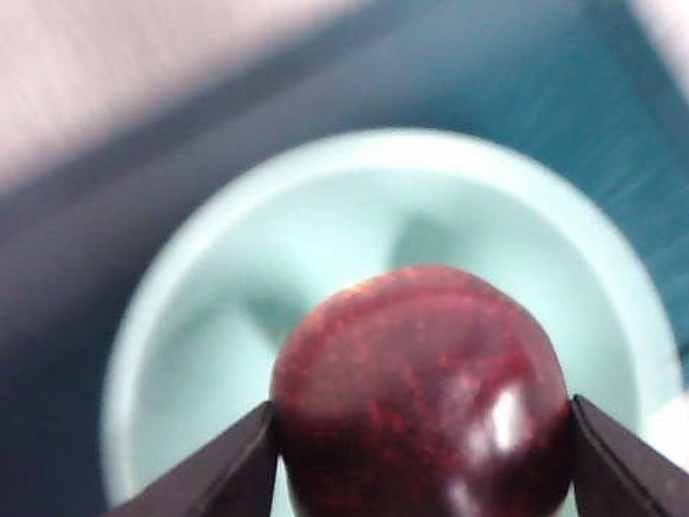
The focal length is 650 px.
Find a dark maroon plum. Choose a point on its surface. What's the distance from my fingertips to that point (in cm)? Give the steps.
Where the fingertips would meet: pixel (430, 417), depth: about 12.3 cm
Dark maroon plum: pixel (419, 395), depth: about 10.0 cm
Ahead = object depth - fingertip depth = 10.0 - 12.3 = -2.3 cm
Right of the fingertips: about -0.2 cm
Down from the fingertips: about -0.9 cm
Straight-line distance = sqrt(ahead^2 + right^2 + down^2) = sqrt((-2.3)^2 + (-0.2)^2 + (-0.9)^2) = 2.5 cm
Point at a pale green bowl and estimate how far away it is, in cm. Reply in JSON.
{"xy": [203, 313], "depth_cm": 18.8}
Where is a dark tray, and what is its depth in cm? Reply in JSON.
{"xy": [511, 45], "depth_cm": 22.8}
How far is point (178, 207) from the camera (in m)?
0.204
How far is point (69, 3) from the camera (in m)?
0.208
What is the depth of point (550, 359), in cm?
11.4
